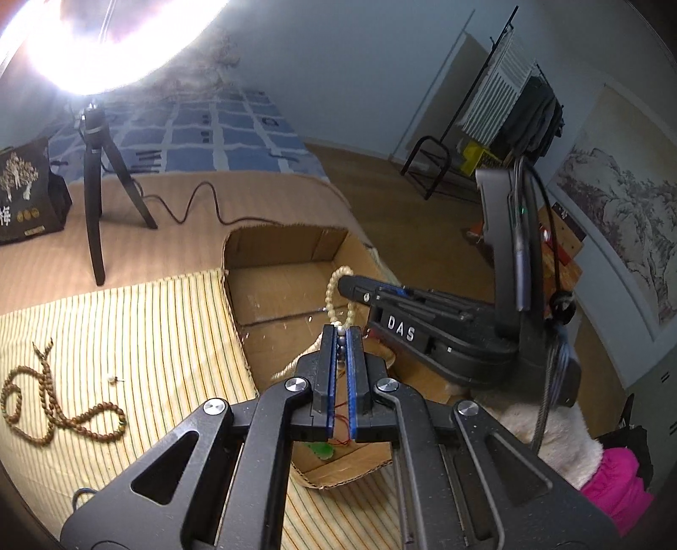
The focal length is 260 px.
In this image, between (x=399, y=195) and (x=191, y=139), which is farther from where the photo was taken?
(x=399, y=195)

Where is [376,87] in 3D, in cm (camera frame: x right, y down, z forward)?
(25.4, -121.6, 146.1)

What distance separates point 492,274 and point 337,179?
105.5cm

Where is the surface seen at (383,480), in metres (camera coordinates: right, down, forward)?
(0.045, 0.216, 0.196)

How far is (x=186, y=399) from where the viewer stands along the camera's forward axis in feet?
0.612

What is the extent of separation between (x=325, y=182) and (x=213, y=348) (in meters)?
0.441

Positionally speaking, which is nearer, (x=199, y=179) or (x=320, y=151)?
(x=199, y=179)

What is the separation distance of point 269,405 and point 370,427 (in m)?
0.030

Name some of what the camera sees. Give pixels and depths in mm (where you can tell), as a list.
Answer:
- brown bead necklace [51, 402]
- open cardboard box [275, 250]: 318 mm
- striped cloth [148, 330]: 212 mm
- pale multi-strand bead necklace [341, 345]

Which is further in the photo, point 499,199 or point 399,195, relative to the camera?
point 399,195

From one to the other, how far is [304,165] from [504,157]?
2132mm

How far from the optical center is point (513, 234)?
9.5cm

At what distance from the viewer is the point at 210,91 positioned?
0.740m

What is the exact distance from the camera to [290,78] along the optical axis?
3.996 feet

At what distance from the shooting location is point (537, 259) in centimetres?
8.9

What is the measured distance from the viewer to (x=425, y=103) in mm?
1667

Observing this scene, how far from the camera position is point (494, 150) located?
184.3 cm

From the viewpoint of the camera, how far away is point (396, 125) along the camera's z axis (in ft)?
5.785
